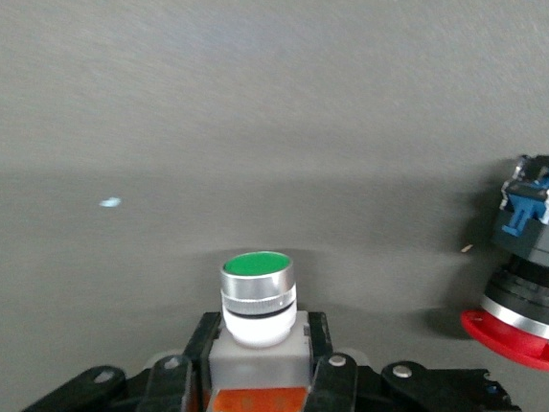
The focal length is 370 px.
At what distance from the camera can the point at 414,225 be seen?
158mm

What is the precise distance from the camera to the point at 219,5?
5.62 inches

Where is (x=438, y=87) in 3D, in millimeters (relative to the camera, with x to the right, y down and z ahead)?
(65, -47, 145)

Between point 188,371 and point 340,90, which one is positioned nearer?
point 188,371

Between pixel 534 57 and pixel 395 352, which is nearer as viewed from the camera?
pixel 534 57

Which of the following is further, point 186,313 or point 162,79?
point 186,313

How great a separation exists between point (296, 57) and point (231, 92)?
0.03m

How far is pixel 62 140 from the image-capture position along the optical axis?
0.16 metres

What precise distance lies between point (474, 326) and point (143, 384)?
125 millimetres

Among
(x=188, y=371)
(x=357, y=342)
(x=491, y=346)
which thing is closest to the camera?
(x=188, y=371)

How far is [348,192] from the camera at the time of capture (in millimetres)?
156

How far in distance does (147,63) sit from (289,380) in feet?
0.44

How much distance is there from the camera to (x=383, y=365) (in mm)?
175

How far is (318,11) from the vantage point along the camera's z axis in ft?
0.46

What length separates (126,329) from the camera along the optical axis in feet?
0.58

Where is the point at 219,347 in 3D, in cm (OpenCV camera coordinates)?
(-2.0, 5.2, 13.7)

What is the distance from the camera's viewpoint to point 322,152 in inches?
6.03

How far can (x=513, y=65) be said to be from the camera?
0.462 ft

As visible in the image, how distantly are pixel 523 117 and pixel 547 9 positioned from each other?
0.130 ft

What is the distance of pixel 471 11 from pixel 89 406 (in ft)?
0.60

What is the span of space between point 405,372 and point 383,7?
0.421ft

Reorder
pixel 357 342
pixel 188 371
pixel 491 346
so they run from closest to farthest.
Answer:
pixel 188 371 < pixel 491 346 < pixel 357 342

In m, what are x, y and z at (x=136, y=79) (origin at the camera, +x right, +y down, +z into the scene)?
(-0.055, -0.051, 0.151)
